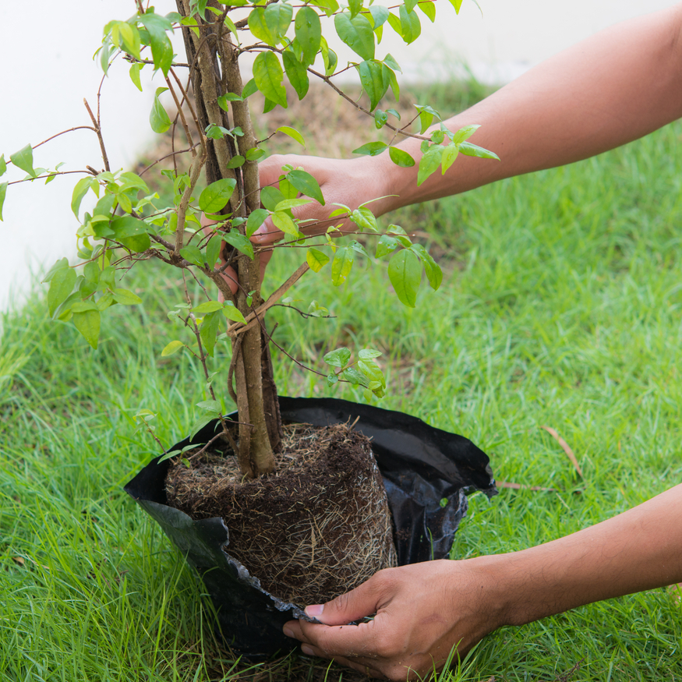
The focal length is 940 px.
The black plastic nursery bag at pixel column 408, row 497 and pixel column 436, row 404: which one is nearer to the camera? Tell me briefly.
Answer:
Going with the black plastic nursery bag at pixel column 408, row 497.
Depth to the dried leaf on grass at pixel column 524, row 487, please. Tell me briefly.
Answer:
The dried leaf on grass at pixel column 524, row 487 sits about 86.3 centimetres away.
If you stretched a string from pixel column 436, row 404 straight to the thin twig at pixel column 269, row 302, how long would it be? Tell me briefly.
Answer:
Around 37.5 centimetres.
